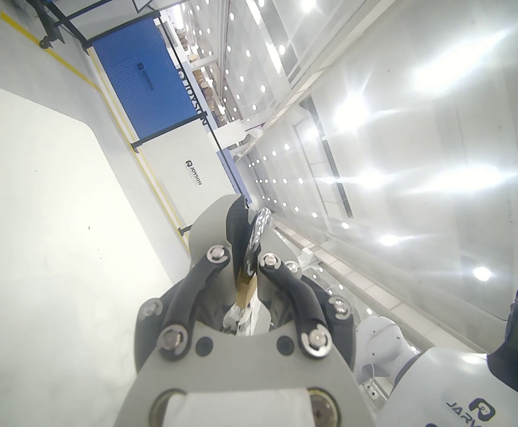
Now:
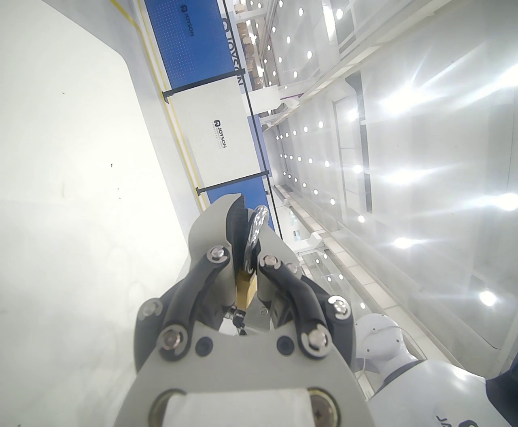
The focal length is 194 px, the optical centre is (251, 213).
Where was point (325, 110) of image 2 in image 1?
[287, 133]
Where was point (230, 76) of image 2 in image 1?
[194, 119]
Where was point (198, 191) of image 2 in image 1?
[181, 231]
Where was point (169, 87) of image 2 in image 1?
[137, 138]
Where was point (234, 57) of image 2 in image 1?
[194, 101]
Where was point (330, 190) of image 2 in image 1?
[309, 204]
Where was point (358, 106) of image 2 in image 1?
[316, 125]
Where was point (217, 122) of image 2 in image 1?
[188, 162]
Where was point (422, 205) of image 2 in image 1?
[396, 201]
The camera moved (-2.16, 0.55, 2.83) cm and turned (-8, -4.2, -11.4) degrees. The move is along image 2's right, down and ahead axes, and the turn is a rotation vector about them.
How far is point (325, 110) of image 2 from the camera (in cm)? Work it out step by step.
Match in image 1: (287, 133)
Lens distortion: small
Without the rotation = (287, 133) rotated by (8, 4.2, 11.4) degrees = (324, 109)
Shift in x = 324 − 325 = -1 px, too small to triangulate
Depth ≈ 564.0 cm
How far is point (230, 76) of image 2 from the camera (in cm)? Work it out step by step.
Match in image 1: (194, 119)
Lens distortion: small
Without the rotation = (194, 119) rotated by (8, 4.2, 11.4) degrees = (229, 76)
Shift in x = 229 − 230 = -1 px, too small to triangulate
Depth ≈ 265.3 cm
